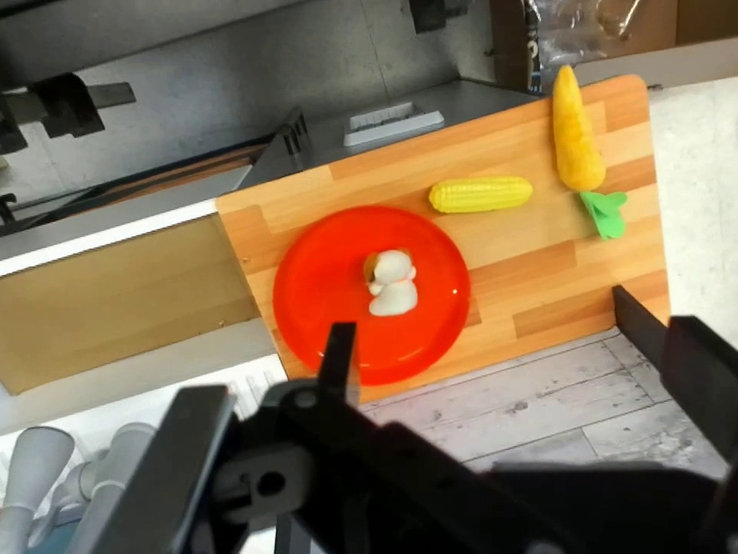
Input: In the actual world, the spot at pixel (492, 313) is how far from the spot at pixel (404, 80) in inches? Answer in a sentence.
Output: I'd say 24.0 inches.
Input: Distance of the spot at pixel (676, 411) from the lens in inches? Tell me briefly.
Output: 16.9 inches.
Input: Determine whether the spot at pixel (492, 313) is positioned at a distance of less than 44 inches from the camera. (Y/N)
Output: Y.
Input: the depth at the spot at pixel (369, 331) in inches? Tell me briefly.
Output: Maybe 21.6 inches.
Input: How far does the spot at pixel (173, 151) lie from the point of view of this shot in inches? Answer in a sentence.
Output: I'd estimate 41.5 inches.
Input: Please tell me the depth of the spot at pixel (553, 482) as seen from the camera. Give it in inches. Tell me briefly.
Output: Roughly 3.6 inches.
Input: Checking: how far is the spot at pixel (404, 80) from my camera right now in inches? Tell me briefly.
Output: 39.9 inches.
